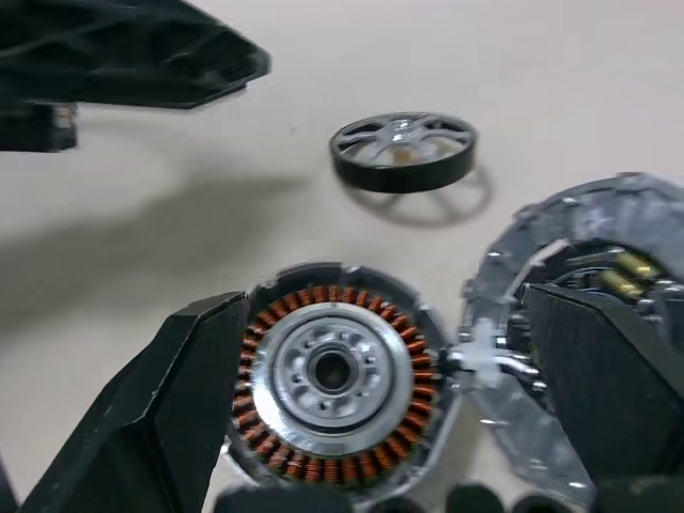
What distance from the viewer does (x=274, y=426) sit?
0.145m

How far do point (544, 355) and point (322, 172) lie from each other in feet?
0.604

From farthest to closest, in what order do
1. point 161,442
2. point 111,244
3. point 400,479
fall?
point 111,244 → point 400,479 → point 161,442

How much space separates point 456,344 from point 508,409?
32 mm

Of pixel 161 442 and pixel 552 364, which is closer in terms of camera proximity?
pixel 161 442

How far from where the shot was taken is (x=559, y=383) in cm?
8.6

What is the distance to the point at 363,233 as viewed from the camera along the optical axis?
227 millimetres

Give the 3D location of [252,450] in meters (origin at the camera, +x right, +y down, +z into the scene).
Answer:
(-0.030, 0.065, 0.142)

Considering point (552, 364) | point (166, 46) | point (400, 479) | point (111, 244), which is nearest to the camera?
point (552, 364)

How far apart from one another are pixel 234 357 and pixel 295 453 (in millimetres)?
67

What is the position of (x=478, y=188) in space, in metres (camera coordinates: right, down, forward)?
(0.083, -0.042, 0.250)

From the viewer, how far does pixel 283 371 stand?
0.157 metres

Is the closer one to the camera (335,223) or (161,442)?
(161,442)

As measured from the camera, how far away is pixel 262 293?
172mm

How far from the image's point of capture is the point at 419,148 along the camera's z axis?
22.9 centimetres

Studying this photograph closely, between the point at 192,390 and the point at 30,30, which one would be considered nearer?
the point at 192,390

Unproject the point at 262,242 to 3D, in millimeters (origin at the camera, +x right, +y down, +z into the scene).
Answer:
(-40, -9, 220)

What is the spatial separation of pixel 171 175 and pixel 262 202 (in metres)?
0.058

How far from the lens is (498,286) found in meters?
0.153

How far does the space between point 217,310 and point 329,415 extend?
8.1cm

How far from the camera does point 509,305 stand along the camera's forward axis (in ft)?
0.487

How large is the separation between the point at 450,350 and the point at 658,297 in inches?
2.74

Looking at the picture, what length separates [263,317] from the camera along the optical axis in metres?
0.168
